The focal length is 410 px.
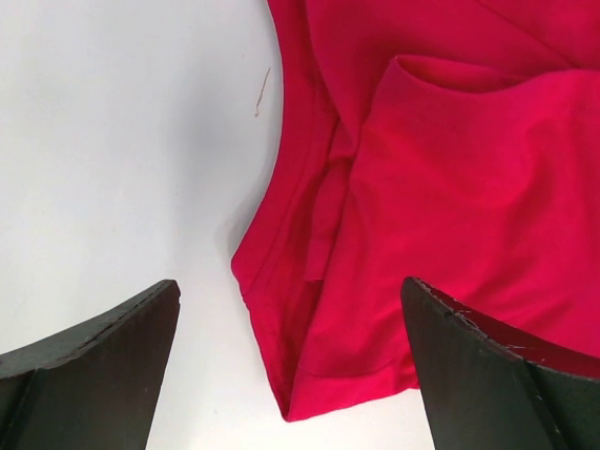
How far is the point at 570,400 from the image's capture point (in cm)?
6.0

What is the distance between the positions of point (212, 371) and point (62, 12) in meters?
0.21

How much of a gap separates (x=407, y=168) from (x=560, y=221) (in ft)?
0.27

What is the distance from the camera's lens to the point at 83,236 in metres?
0.23

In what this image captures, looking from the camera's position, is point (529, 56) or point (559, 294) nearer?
point (529, 56)

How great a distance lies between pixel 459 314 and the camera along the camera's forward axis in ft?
0.35

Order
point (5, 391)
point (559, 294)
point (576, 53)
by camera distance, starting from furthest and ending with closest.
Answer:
point (559, 294)
point (576, 53)
point (5, 391)

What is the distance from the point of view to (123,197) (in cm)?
22.9

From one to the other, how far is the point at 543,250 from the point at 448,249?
48 millimetres

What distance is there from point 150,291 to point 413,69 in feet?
0.49

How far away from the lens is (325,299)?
220 mm

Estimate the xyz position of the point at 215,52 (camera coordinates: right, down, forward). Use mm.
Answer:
(-43, -88, 211)

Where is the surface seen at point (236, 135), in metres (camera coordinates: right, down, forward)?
(-0.034, -0.048, 0.219)

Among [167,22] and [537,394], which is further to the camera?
[167,22]

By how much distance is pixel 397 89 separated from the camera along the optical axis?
0.19 metres

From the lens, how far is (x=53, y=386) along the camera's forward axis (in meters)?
0.07

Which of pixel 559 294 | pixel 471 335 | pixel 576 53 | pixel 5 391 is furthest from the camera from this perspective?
pixel 559 294

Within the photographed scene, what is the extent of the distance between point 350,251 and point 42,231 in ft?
0.58

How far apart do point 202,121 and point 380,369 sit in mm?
166

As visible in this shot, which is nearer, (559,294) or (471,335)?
(471,335)

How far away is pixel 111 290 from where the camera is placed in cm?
24.1

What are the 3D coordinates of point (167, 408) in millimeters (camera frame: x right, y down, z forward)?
(-84, 117, 255)

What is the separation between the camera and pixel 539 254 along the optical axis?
21.2 cm
